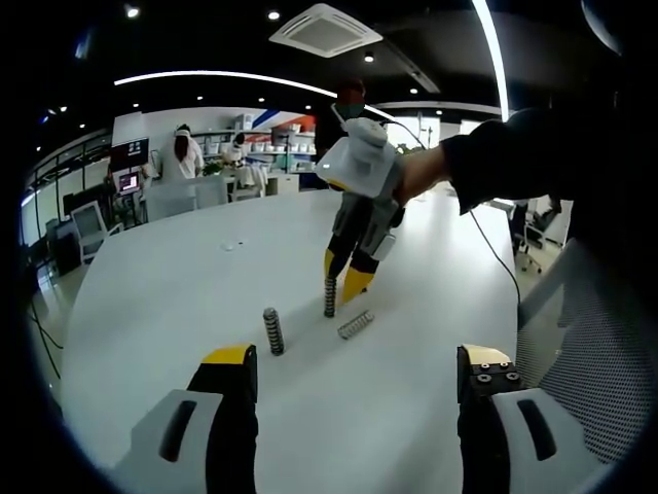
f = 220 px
[INFO] further back: the loose spring located at (357,324) or the point at (350,409): the loose spring located at (357,324)
[INFO] viewer distance to the point at (349,197): 26.2 centimetres
[INFO] the point at (391,266) depth value: 43.4 centimetres
